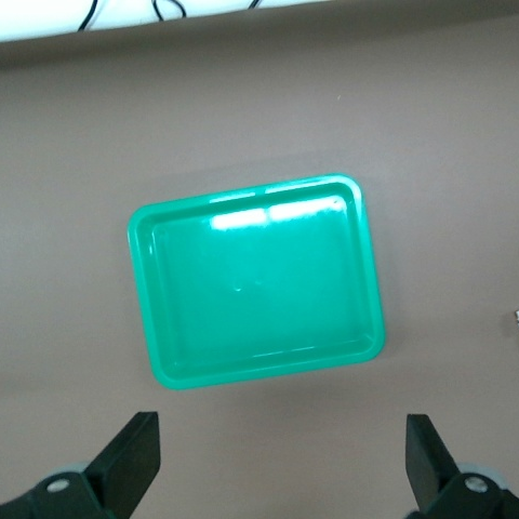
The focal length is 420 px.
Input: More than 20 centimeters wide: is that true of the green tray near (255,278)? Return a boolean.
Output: true
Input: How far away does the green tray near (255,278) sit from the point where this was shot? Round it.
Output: about 61 centimeters
